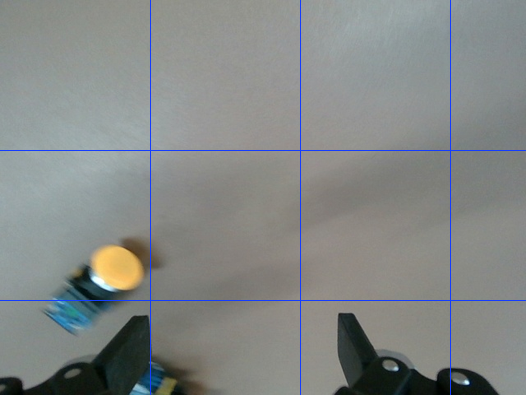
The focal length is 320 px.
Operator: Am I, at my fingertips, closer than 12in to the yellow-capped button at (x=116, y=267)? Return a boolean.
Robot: True
